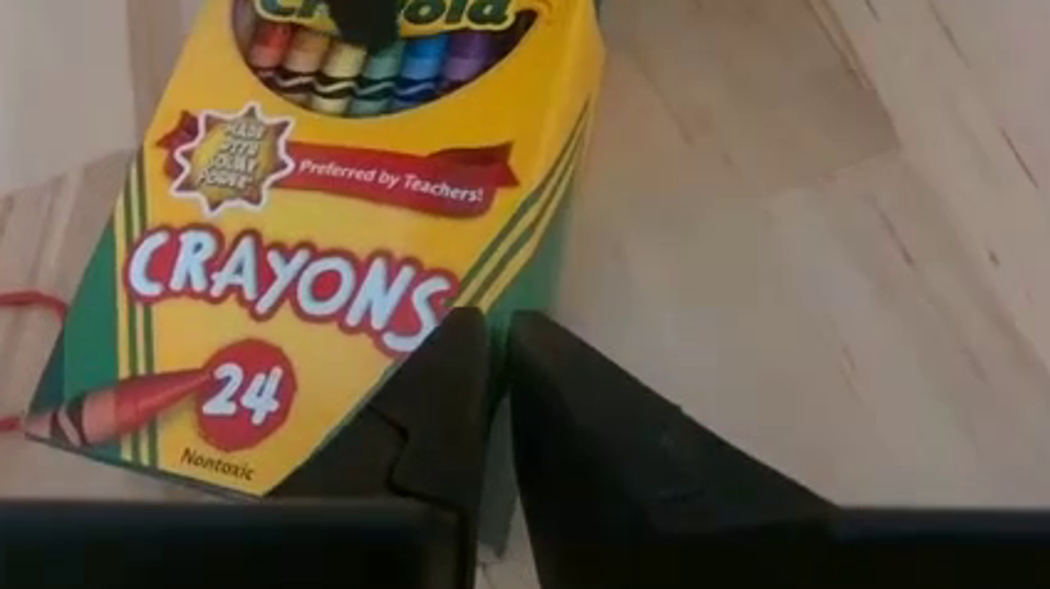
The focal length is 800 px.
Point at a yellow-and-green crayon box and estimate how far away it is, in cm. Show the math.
Pixel: (318, 223)
Edges: (148, 126), (550, 287)
Size in the image = sqrt((550 - 148)^2 + (287 - 126)^2) = 433 px
Real size: about 7.9 cm
Distance from the camera = focal length * real size / size in the image = 800 * 7.9 / 433 = 14.6 cm
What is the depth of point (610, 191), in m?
0.144
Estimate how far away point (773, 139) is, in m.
0.140
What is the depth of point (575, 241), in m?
0.141
